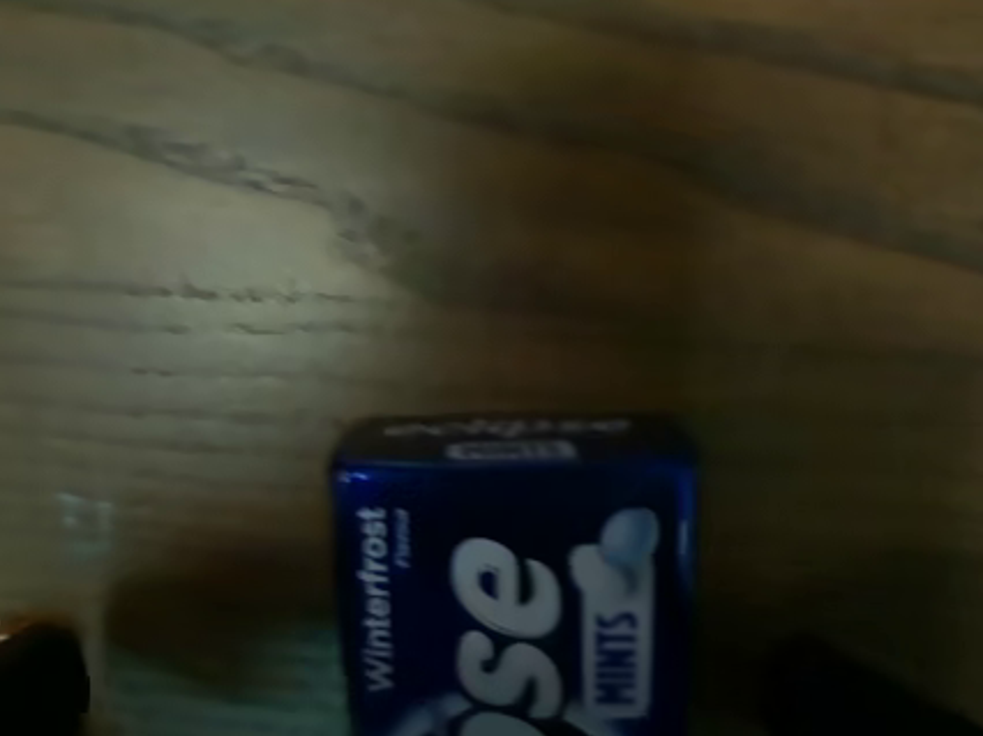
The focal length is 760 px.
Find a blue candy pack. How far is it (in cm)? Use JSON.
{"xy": [518, 515], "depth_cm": 7.7}
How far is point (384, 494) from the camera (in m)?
0.078
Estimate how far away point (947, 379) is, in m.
0.094
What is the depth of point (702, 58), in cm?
9.1
